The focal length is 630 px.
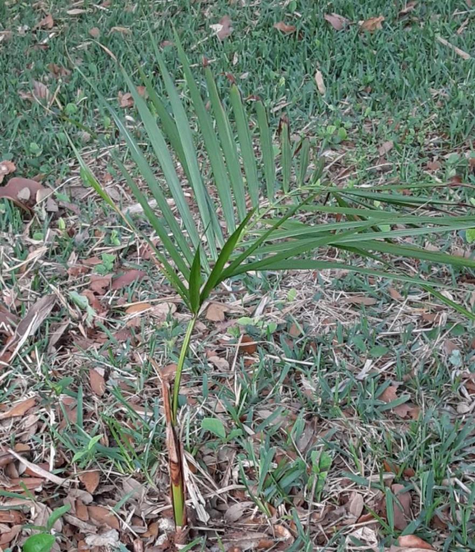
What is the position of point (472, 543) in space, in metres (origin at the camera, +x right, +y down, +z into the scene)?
(0.43, 0.49, 1.15)

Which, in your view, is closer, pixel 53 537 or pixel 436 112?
pixel 53 537

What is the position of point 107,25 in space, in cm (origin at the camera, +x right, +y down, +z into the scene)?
(-67, -130, 326)

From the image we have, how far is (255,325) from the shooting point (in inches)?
65.0

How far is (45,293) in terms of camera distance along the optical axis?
177 cm

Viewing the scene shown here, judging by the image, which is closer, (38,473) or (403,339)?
(38,473)

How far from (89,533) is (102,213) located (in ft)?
3.80

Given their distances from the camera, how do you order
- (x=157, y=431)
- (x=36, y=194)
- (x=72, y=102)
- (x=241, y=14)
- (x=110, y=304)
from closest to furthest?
(x=157, y=431), (x=110, y=304), (x=36, y=194), (x=72, y=102), (x=241, y=14)

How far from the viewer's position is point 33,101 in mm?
2684

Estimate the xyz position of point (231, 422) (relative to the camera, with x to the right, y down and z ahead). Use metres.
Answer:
(-0.01, 0.33, 1.41)

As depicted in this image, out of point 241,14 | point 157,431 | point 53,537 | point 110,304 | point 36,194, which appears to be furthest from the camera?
point 241,14

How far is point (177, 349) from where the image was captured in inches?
63.3

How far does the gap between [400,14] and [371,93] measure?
31.2 inches

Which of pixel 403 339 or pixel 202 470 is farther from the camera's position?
pixel 403 339

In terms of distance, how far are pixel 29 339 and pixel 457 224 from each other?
113 cm

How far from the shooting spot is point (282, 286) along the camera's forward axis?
1.79 metres

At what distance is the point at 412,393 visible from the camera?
4.82ft

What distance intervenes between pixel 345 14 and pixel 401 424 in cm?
244

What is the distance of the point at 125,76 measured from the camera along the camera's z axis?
1041 millimetres

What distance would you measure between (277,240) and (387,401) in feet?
2.17

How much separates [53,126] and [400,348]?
66.8 inches

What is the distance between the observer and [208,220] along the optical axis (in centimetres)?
108

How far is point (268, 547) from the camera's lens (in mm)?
1189
